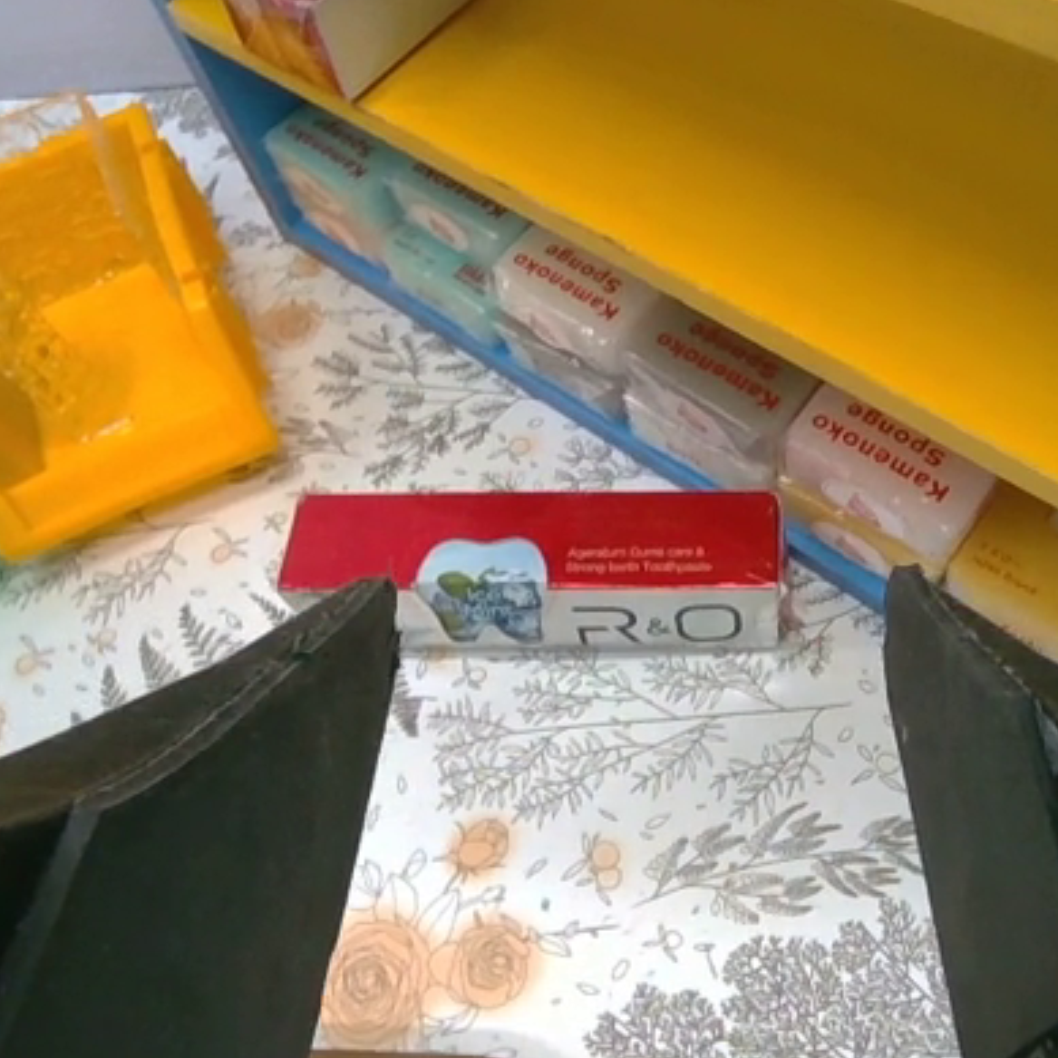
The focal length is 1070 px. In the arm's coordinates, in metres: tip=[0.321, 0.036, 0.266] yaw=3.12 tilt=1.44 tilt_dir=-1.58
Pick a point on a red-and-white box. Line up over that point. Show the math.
Red-and-white box: pixel (499, 572)
Where the gripper would land: (722, 922)
Offset right in the picture: about -0.074 m
Offset up in the picture: about 0.110 m
Picture right, in the arm's axes = (cos(yaw), sin(yaw)) = (cos(3.12), sin(3.12)) = (-1.000, 0.022)
Picture up, in the arm's axes = (-sin(yaw), cos(yaw)) = (-0.022, -1.000)
Move = offset right * picture right + offset up * picture up = -0.074 * (-1.000, 0.022) + 0.110 * (-0.022, -1.000) = (0.072, -0.112) m
Target = tip + move = (0.321, 0.036) + (0.072, -0.112) = (0.393, -0.076) m
Length of the move = sqrt(0.072^2 + (-0.112)^2) = 0.133 m
Already lined up (within 0.02 m)? 0.133 >= 0.02, so no
